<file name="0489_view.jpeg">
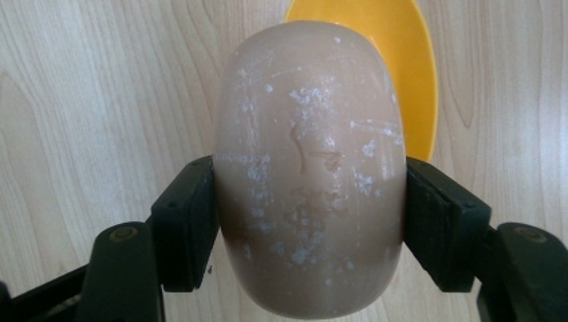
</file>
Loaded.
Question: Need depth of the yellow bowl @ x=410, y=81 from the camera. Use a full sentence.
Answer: The camera is separated from the yellow bowl @ x=410, y=81 by 13.8 centimetres.

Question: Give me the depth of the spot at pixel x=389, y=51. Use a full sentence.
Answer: By my estimate, the spot at pixel x=389, y=51 is 14.2 centimetres from the camera.

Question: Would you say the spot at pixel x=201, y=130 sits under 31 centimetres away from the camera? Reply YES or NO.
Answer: YES

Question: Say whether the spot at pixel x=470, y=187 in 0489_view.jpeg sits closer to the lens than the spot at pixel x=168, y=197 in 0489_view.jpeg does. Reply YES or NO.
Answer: NO

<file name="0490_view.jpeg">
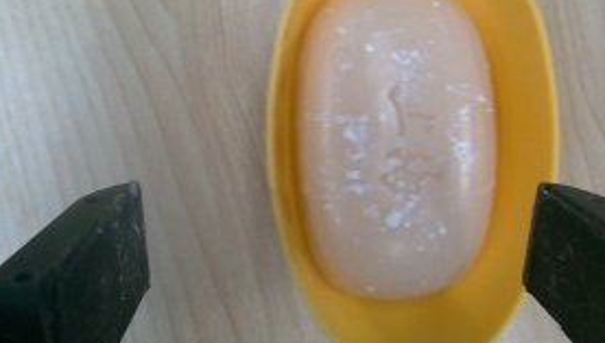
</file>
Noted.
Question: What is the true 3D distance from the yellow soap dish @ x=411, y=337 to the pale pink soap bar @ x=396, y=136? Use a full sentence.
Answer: The distance separating the yellow soap dish @ x=411, y=337 and the pale pink soap bar @ x=396, y=136 is roughly 5.7 centimetres.

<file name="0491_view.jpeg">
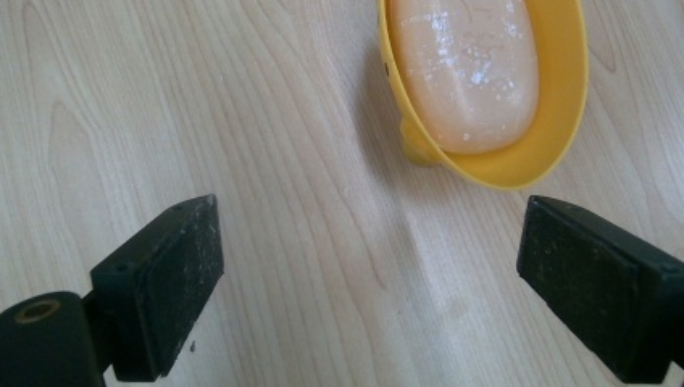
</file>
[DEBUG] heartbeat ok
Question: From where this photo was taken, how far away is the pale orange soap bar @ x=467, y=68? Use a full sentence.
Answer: The depth of the pale orange soap bar @ x=467, y=68 is 13.3 centimetres.

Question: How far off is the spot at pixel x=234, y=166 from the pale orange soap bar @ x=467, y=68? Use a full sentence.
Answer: In the real scene, the pale orange soap bar @ x=467, y=68 and the spot at pixel x=234, y=166 are separated by 11.8 centimetres, point to point.

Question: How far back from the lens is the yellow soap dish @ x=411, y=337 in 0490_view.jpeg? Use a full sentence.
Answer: The z-distance from the camera to the yellow soap dish @ x=411, y=337 in 0490_view.jpeg is 13.4 centimetres.

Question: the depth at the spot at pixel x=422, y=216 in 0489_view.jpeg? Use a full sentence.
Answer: The camera sees the spot at pixel x=422, y=216 in 0489_view.jpeg at a depth of 7.7 centimetres.

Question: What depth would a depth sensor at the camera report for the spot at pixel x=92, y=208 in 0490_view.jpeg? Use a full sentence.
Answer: By my estimate, the spot at pixel x=92, y=208 in 0490_view.jpeg is 8.2 centimetres from the camera.

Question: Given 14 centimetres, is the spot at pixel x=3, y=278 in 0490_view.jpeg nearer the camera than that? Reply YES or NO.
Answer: YES

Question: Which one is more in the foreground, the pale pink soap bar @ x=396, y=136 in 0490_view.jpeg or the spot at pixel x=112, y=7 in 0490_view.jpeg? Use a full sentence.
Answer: Looking at the pale pink soap bar @ x=396, y=136 in 0490_view.jpeg and the spot at pixel x=112, y=7 in 0490_view.jpeg, the camera sits closer to the pale pink soap bar @ x=396, y=136 in 0490_view.jpeg.

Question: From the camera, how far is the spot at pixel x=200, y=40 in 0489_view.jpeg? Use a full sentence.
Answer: The spot at pixel x=200, y=40 in 0489_view.jpeg has a depth from the camera of 18.0 centimetres.

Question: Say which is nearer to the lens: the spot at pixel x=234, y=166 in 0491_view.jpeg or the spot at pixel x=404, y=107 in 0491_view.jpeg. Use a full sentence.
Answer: Of the spot at pixel x=234, y=166 in 0491_view.jpeg and the spot at pixel x=404, y=107 in 0491_view.jpeg, nearest the camera position is the spot at pixel x=404, y=107 in 0491_view.jpeg.

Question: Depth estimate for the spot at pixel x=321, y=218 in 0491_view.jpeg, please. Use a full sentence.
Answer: Relative to the camera, the spot at pixel x=321, y=218 in 0491_view.jpeg sits at a depth of 17.8 centimetres.

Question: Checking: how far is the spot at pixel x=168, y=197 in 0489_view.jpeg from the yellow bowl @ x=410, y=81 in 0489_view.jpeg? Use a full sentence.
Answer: In the real scene, the spot at pixel x=168, y=197 in 0489_view.jpeg and the yellow bowl @ x=410, y=81 in 0489_view.jpeg are separated by 12.1 centimetres, point to point.

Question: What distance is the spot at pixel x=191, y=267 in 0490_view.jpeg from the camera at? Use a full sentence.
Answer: From the lens, the spot at pixel x=191, y=267 in 0490_view.jpeg is about 17.8 centimetres away.

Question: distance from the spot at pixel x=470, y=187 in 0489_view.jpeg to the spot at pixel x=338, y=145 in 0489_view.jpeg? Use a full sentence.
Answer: The estimated distance from the spot at pixel x=338, y=145 in 0489_view.jpeg to the spot at pixel x=470, y=187 in 0489_view.jpeg is 18.2 centimetres.

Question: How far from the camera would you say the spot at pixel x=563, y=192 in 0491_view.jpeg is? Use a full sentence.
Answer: The distance between the lens and the spot at pixel x=563, y=192 in 0491_view.jpeg is 18.3 centimetres.

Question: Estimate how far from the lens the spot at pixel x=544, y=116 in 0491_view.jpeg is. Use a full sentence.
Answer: The spot at pixel x=544, y=116 in 0491_view.jpeg is at a depth of 13.6 centimetres.

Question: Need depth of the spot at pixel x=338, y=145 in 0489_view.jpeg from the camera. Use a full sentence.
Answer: The distance from the camera to the spot at pixel x=338, y=145 in 0489_view.jpeg is 6.6 centimetres.

